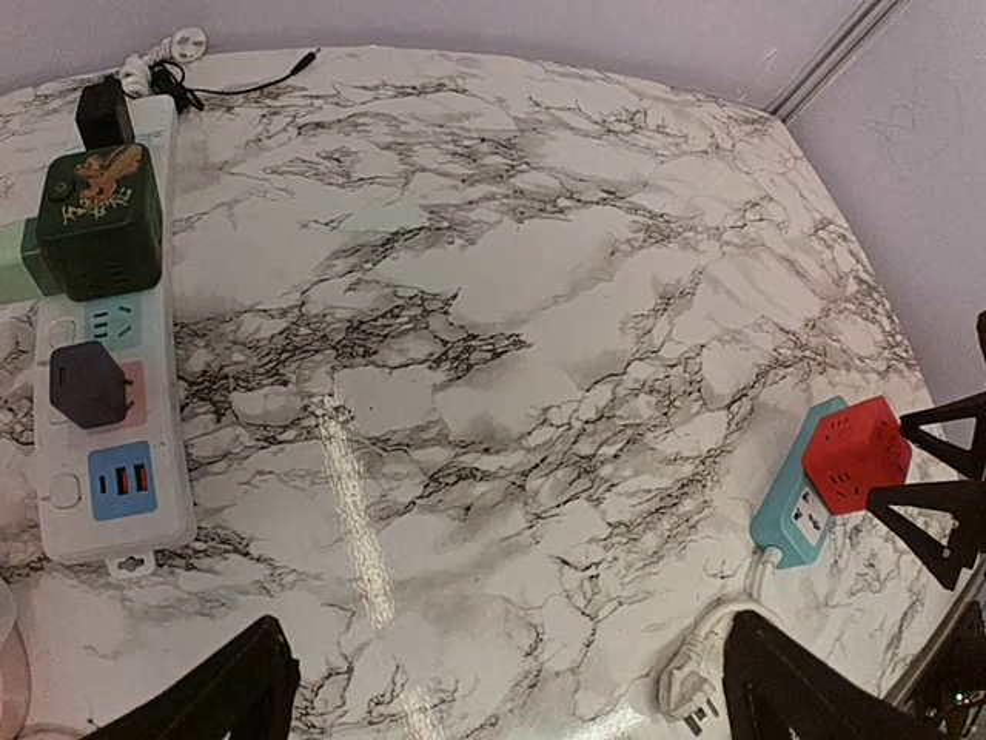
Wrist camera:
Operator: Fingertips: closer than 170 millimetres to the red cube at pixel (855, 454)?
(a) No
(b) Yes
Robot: a
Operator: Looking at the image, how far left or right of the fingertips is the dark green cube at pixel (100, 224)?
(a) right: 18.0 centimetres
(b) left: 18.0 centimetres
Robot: b
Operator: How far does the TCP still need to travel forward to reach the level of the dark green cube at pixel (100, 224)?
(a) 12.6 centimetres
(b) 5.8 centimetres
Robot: a
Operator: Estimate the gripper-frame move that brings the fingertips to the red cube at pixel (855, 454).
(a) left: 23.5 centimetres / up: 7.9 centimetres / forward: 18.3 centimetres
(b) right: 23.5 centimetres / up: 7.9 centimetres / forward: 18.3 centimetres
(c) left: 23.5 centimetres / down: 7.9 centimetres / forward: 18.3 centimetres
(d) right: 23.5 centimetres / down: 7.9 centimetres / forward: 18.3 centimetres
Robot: d
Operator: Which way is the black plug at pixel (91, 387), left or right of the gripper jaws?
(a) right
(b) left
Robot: b
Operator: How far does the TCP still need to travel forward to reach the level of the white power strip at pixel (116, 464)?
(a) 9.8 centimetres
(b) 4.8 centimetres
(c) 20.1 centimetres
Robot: a
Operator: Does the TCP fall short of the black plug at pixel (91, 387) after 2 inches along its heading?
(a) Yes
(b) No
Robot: a
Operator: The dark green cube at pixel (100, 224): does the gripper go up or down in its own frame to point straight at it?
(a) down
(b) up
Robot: b
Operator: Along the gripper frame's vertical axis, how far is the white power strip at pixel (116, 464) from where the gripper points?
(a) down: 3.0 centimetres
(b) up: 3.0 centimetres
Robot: a
